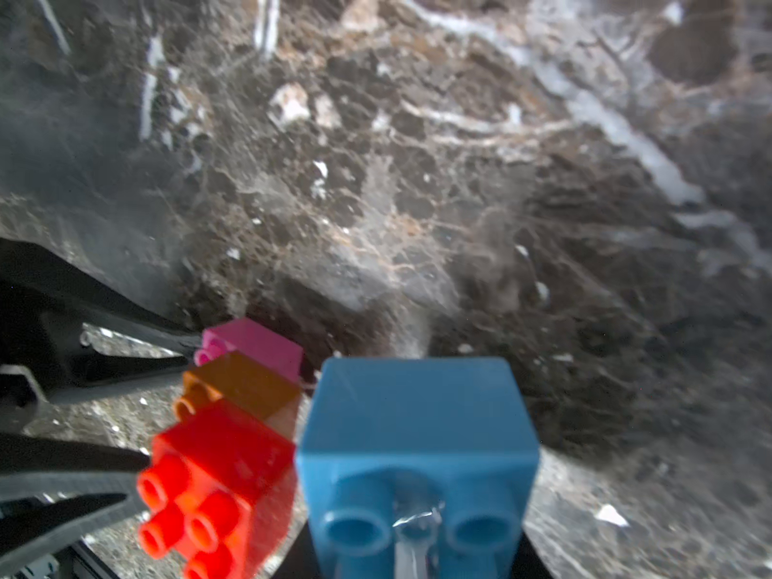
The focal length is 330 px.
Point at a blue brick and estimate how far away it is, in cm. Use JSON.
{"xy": [464, 467], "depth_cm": 5.7}
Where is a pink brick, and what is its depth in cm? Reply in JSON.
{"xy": [242, 334], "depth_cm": 12.8}
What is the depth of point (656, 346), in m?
0.09
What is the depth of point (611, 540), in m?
0.10
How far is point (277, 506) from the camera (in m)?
0.09
